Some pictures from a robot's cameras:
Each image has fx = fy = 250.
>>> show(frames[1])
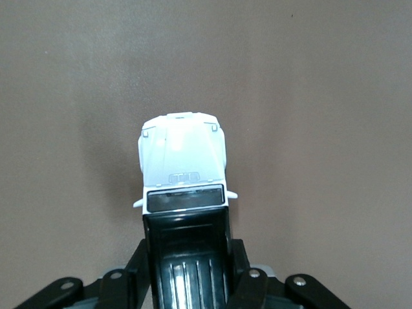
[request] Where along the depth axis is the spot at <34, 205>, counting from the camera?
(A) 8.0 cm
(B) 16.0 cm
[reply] (B) 16.0 cm
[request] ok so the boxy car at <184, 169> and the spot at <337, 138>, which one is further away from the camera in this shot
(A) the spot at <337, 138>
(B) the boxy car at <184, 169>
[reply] (A) the spot at <337, 138>
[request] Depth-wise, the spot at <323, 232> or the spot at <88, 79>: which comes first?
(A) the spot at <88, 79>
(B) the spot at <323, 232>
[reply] (A) the spot at <88, 79>
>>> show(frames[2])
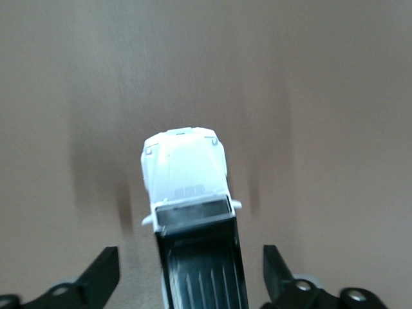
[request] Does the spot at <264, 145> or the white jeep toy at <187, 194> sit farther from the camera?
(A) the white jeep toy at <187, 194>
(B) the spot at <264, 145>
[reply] (B) the spot at <264, 145>
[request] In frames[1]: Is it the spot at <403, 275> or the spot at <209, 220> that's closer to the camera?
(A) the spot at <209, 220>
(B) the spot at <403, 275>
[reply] (A) the spot at <209, 220>
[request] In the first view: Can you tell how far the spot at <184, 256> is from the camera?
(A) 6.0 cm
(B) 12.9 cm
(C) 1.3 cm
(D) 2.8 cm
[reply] (B) 12.9 cm
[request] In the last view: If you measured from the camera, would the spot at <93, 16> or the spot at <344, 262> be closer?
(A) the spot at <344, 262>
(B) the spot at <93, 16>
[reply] (B) the spot at <93, 16>
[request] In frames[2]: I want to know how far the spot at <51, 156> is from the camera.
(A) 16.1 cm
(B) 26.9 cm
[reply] (A) 16.1 cm
